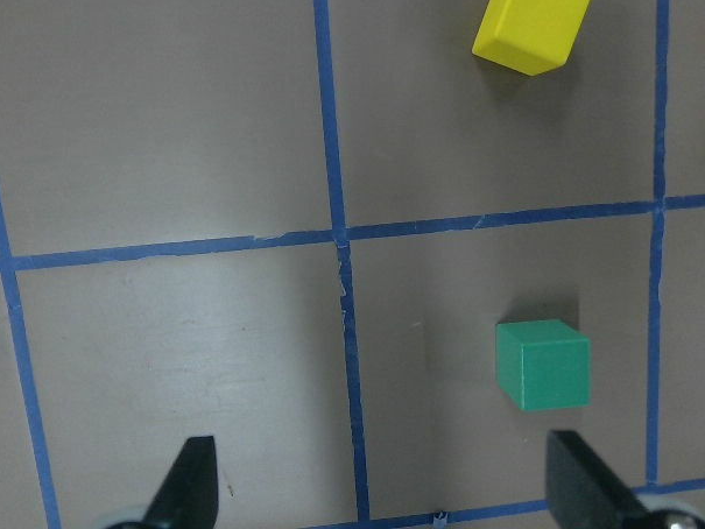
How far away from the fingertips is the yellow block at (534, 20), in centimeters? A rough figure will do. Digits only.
28
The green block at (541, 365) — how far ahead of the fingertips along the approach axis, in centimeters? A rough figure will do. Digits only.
20
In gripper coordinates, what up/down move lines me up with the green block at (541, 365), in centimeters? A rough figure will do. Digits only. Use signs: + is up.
-4
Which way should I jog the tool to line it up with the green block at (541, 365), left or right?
right
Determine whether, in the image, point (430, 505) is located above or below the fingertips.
below
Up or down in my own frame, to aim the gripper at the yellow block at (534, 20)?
up
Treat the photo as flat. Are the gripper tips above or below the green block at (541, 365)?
below
